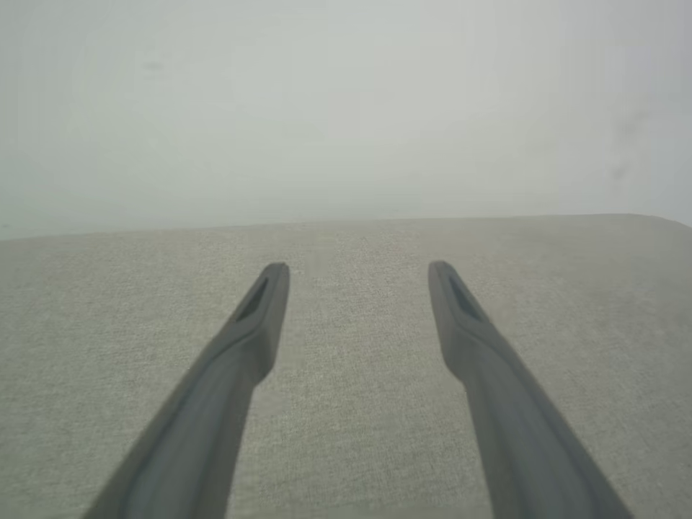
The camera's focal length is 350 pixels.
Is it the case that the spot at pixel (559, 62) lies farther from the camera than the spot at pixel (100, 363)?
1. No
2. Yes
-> 2
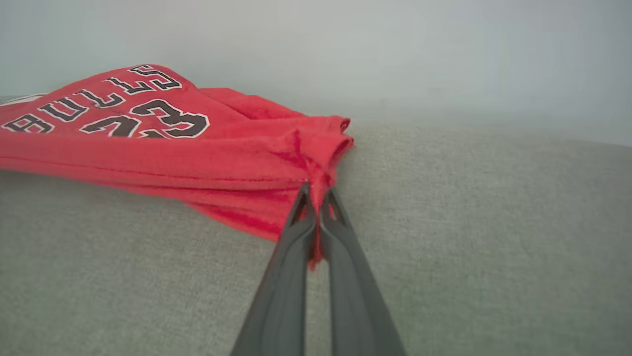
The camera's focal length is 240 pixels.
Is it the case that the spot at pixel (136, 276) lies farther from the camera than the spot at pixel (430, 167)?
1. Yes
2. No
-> 2
